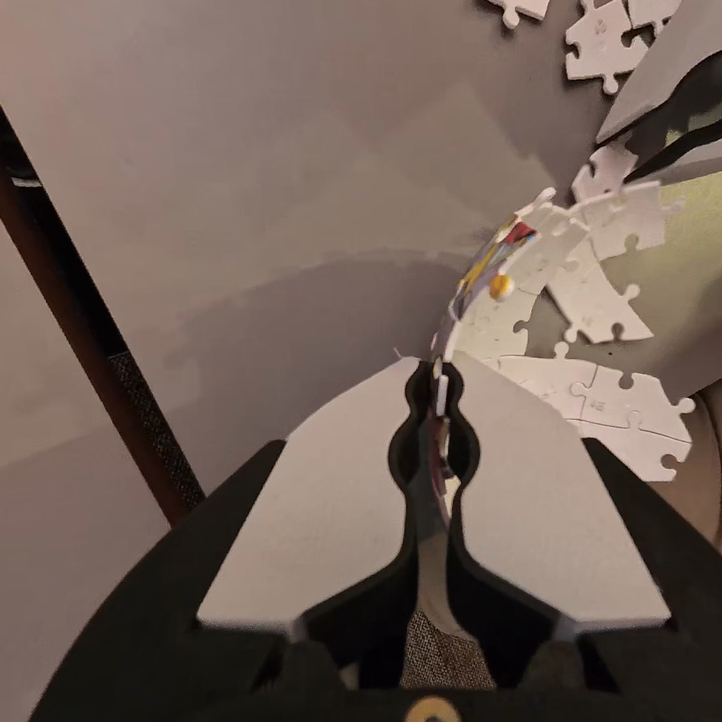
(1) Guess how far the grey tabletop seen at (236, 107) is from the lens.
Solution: 5.9 inches.
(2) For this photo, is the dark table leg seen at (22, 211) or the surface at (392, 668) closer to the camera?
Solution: The dark table leg seen at (22, 211).
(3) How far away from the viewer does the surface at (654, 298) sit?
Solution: 7.7 inches.
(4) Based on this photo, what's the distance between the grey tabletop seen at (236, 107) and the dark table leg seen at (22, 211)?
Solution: 2.7 inches.
